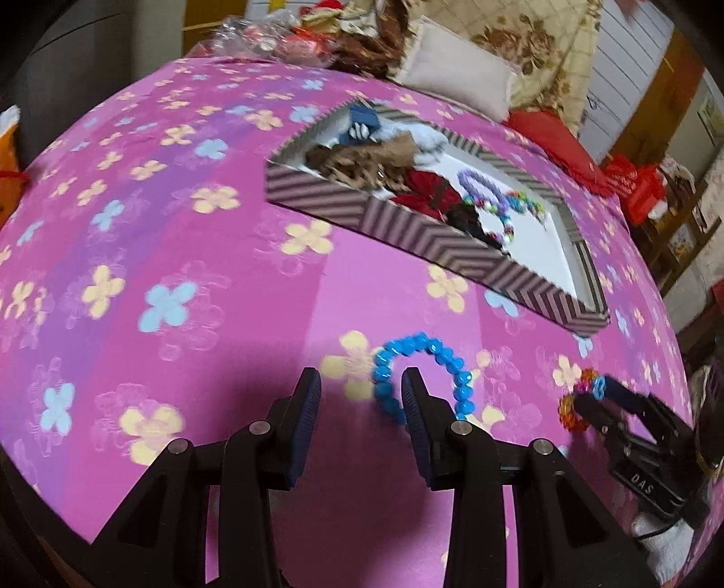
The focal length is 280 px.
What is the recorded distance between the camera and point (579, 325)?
0.663 feet

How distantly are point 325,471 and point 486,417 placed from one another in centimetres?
10.3

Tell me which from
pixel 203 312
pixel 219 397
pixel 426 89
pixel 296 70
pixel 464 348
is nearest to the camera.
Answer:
pixel 219 397

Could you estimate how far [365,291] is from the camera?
0.592 feet

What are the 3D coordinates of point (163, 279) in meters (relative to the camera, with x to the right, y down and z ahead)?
(-0.130, -0.016, 0.147)

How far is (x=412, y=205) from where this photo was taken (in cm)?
21.0

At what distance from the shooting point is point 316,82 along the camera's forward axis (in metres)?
0.419

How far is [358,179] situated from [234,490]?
0.626 ft

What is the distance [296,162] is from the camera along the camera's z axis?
8.63 inches

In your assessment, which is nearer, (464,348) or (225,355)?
(225,355)

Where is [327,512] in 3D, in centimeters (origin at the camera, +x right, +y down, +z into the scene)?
(-1.7, 10.1, 10.7)

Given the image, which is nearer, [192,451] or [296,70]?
[192,451]

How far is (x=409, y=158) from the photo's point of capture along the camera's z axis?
0.228 meters

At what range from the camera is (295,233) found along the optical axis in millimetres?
193

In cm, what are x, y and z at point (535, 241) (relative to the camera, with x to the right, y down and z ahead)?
(20.4, -7.4, 27.6)

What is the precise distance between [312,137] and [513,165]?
0.881 feet

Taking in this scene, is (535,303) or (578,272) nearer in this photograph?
(535,303)

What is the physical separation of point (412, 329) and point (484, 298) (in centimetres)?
7.4

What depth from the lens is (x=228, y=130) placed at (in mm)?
255

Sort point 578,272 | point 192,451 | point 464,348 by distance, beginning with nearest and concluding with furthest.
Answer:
point 192,451, point 464,348, point 578,272

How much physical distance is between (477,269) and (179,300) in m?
0.207

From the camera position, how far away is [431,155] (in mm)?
287

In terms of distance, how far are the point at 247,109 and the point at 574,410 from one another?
0.511 metres
